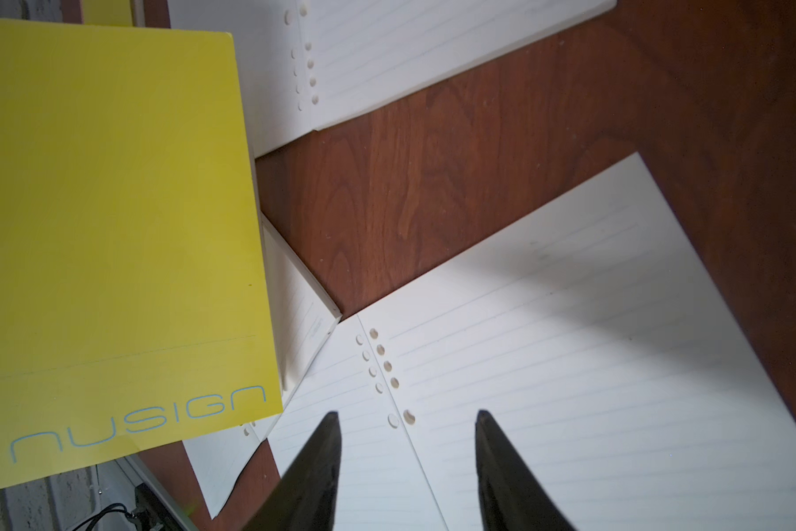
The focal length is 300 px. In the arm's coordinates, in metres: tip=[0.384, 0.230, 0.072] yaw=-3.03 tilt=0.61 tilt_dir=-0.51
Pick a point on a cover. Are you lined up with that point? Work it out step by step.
Cover: at (123, 206)
Going straight down, the gripper lands at: (475, 360)
Error right in the image ≈ -0.172 m
Error up in the image ≈ 0.069 m
Image right, in the arm's axes = (cos(yaw), sin(yaw)) = (cos(-3.03), sin(-3.03)) = (-0.994, -0.111)
Image up, in the arm's axes = (-sin(yaw), cos(yaw)) = (0.111, -0.994)
Move = error right × image right + error up × image up = -0.172 × (-0.994, -0.111) + 0.069 × (0.111, -0.994) = (0.179, -0.049) m
Goal = tip + move = (0.384, 0.230) + (0.179, -0.049) = (0.563, 0.181) m
Length of the move = √(0.179² + (-0.049)²) = 0.186 m
Lined up (within 0.02 m)? 0.186 ≥ 0.02, so no
